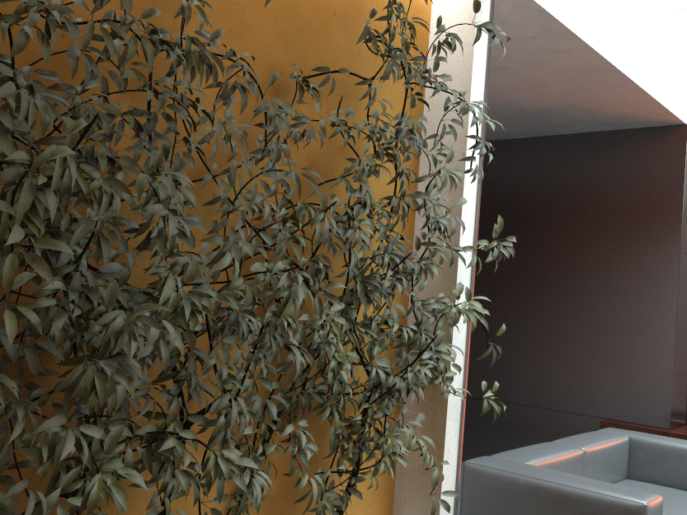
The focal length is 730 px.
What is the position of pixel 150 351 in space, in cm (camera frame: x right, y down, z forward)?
(-45, 22, 172)

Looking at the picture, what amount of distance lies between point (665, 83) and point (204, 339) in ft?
14.0

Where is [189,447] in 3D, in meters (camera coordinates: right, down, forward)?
(-0.51, 0.63, 2.45)

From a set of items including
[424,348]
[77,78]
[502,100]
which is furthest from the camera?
[502,100]

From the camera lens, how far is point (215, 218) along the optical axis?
251 centimetres

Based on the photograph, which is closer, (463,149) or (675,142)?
(463,149)

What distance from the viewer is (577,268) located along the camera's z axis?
6154 millimetres

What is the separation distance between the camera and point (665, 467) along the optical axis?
461cm

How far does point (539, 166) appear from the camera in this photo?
6.48 m

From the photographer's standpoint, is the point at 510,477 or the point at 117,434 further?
the point at 510,477

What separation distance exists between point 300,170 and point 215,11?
650mm

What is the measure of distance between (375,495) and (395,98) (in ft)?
5.78

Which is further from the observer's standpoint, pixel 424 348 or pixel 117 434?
pixel 424 348

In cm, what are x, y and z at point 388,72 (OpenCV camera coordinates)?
(16, -66, 262)

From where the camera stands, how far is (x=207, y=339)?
249 cm

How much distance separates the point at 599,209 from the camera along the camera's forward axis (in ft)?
19.9

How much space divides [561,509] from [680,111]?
143 inches

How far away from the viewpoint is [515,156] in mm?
6651

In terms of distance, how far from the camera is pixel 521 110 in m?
5.73

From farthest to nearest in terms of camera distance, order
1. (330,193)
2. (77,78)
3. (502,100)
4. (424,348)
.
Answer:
(502,100)
(330,193)
(424,348)
(77,78)

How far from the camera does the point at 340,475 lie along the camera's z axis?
2.72 meters

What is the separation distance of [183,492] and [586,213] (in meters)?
4.90

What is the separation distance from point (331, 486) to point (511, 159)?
459cm
